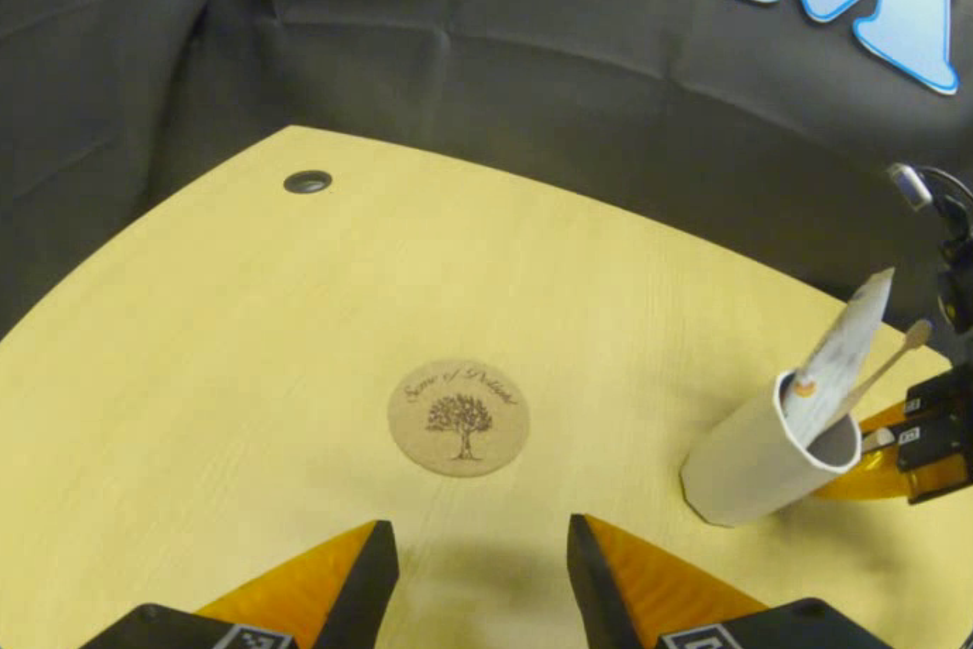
1. Ignore everything else; how wide is the round cork coaster? (Unit: inches)
3.9
2. Between the white cup @ (752, 471) and the round cork coaster @ (459, 408), how far is it? (Unit: inches)
8.1
3. What's the depth of the white cup in this frame? (Unit: inches)
8.9
4. i need the depth for the round cork coaster
(Unit: inches)
12.3
